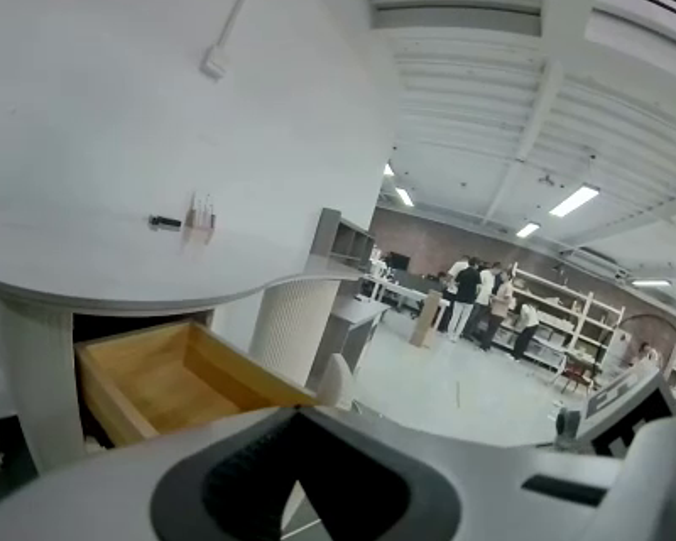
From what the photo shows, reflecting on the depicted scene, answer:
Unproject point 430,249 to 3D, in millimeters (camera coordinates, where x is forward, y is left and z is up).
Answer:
(5596, -2024, 470)

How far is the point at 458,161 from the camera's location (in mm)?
3385

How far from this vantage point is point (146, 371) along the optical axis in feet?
1.087

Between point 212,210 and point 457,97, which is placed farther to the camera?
point 457,97

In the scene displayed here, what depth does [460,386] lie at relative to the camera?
8.732 ft

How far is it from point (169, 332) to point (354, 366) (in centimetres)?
187.3

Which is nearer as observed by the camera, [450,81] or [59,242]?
[59,242]

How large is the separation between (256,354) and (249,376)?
606 millimetres

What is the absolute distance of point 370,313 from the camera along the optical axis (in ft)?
5.888

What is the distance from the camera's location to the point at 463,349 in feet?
13.901

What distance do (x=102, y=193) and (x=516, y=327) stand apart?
252.28 inches

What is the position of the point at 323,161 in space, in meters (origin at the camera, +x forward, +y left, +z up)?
(1.411, 0.069, 0.625)

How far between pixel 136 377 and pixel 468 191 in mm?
5072

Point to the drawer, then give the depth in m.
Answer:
[164, 379], 0.354 m

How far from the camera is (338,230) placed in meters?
1.670

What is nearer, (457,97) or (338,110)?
(338,110)

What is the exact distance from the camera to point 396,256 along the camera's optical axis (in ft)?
17.921

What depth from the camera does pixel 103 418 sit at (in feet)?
0.640
